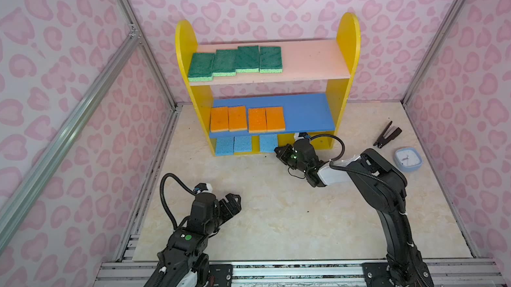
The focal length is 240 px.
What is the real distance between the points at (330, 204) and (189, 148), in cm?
63.2
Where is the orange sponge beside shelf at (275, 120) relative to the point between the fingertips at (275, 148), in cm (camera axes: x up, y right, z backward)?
11.4, 0.0, 5.1
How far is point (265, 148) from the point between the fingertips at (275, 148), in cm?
4.1
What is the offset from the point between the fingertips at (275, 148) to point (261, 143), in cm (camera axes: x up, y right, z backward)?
2.1, -5.7, 0.6
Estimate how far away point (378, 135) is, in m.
1.092
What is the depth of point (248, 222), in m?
0.862
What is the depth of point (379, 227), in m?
0.851
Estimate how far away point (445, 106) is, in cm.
100.1
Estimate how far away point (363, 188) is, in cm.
58.3
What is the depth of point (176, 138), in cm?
111.1
